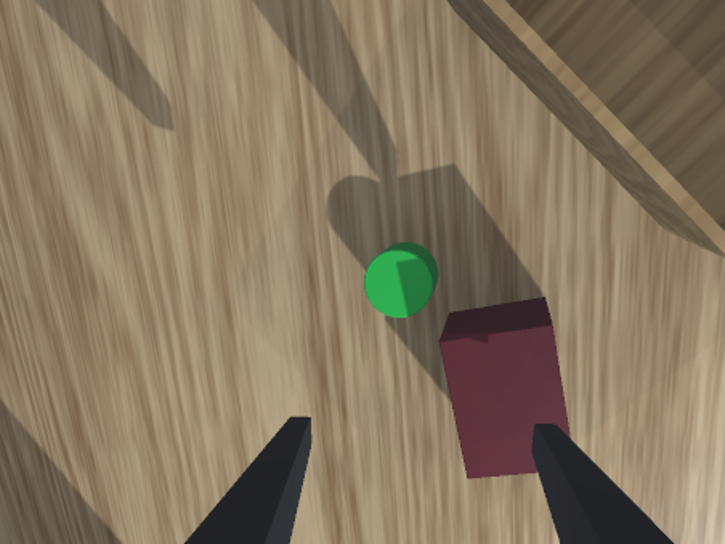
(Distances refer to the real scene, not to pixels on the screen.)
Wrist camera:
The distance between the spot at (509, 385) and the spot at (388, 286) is 6 cm.
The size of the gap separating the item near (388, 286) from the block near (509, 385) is 1 cm.
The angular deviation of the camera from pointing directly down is 18°.
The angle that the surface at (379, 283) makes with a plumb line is 90°.
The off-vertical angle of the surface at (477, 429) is 90°.
